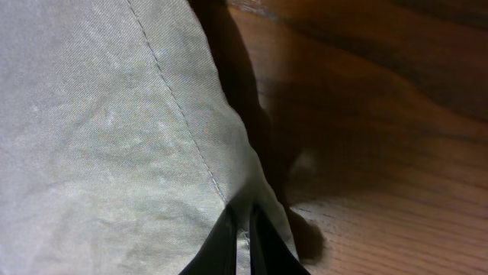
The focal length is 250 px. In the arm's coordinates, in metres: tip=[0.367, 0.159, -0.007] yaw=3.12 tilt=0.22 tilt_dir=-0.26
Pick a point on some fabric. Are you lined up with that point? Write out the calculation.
Fabric: pixel (130, 160)
Spot straight below the gripper: (243, 219)
Gap right in the picture ≈ -0.045 m
Gap up in the picture ≈ 0.022 m
Picture right, in the arm's axes = (cos(yaw), sin(yaw)) = (cos(3.12), sin(3.12)) = (-1.000, 0.022)
Picture up, in the arm's axes = (-sin(yaw), cos(yaw)) = (-0.022, -1.000)
Move = gap right · picture right + gap up · picture up = -0.045 · (-1.000, 0.022) + 0.022 · (-0.022, -1.000) = (0.045, -0.023) m
Target = tip + move = (0.367, 0.159) + (0.045, -0.023) = (0.412, 0.136) m
Length of the move = √(0.045² + (-0.023)²) = 0.051 m
Lined up (within 0.02 m)? 0.051 ≥ 0.02, so no
